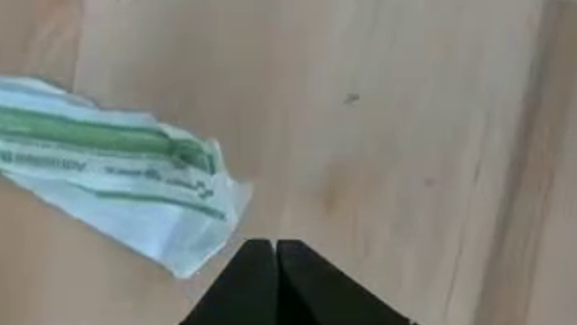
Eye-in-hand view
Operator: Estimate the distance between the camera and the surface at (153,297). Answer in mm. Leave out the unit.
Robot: 129
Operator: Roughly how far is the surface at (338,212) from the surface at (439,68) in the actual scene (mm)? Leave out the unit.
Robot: 34
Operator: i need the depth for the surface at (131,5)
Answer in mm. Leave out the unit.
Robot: 122
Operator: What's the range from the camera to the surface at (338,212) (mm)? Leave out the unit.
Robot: 133
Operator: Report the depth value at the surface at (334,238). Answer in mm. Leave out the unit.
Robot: 133
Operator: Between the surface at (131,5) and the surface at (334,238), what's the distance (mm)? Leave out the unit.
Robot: 60
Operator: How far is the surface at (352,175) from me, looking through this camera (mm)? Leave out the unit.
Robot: 133
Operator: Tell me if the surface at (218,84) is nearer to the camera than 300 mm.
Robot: yes
